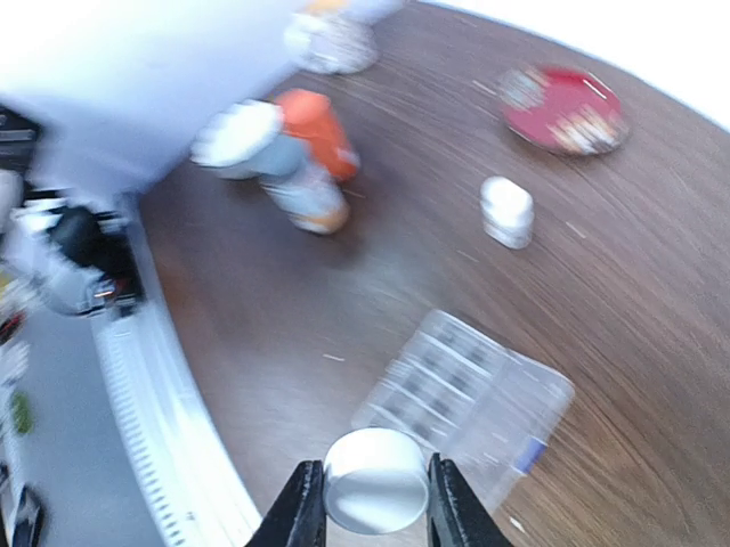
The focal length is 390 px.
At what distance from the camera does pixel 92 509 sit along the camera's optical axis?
34.8cm

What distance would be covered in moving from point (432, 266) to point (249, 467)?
0.885ft

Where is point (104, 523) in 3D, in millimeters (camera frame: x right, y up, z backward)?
(-338, -321, -335)

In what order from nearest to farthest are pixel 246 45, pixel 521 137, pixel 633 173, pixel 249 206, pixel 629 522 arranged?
pixel 629 522 < pixel 633 173 < pixel 521 137 < pixel 249 206 < pixel 246 45

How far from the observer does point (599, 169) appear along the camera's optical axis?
1.204 ft

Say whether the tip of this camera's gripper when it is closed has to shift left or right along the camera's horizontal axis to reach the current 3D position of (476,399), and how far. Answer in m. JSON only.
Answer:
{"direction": "right", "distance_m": 0.086}

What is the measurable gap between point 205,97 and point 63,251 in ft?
1.321

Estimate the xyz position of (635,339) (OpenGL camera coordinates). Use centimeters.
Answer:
(23.1, -6.0, -28.0)

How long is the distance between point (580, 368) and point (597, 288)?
0.077m

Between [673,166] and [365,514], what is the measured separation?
1.530ft

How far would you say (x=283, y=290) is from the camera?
0.418m

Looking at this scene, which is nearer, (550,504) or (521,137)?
(550,504)

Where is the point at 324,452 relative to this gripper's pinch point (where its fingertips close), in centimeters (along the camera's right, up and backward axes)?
(-4.3, -10.9, -22.7)

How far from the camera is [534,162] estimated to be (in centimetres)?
39.8

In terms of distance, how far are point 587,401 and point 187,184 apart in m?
0.627

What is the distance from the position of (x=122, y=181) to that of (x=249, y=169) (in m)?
0.337

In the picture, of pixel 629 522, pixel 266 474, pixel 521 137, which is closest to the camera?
pixel 629 522

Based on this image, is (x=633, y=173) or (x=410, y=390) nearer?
(x=410, y=390)

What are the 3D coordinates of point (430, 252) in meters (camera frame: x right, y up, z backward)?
(0.060, 0.018, -0.384)

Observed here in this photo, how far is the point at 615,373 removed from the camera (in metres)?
0.274

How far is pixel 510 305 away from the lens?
0.333 meters

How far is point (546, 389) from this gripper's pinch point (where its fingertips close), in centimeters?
24.8

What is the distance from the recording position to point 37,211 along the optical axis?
14.95 inches

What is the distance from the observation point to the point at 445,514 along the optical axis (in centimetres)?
6.9

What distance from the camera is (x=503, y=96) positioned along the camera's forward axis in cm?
46.0

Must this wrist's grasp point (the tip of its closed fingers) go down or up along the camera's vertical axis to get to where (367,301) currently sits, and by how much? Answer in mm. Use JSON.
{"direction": "up", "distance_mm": 24}

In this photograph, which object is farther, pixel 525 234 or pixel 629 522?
pixel 525 234
